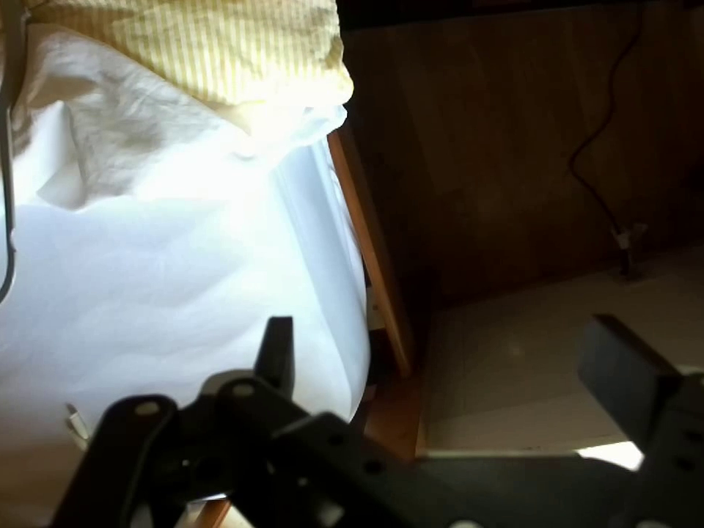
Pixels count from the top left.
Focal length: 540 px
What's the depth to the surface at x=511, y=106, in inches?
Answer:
49.6 in
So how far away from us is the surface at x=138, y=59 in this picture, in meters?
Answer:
0.417 m
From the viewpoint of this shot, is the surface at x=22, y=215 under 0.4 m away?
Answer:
no
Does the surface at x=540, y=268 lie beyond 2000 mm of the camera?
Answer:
no
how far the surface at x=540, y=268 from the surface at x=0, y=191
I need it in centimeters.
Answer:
118.8 cm
